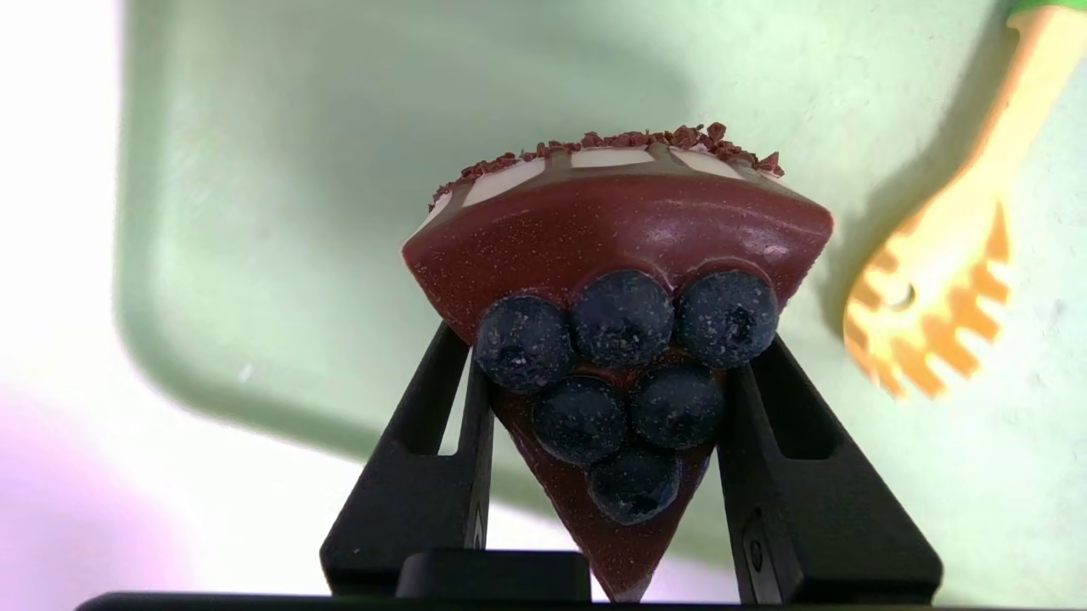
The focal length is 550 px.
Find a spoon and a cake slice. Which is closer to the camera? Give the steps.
Spoon: at (942, 289), depth ~ 15.6 cm
Cake slice: at (625, 339), depth ~ 9.0 cm
Comparison: 9.0 < 15.6
Closer to the camera: cake slice
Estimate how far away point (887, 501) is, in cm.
7.7
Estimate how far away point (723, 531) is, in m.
0.193
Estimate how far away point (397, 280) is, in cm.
16.9
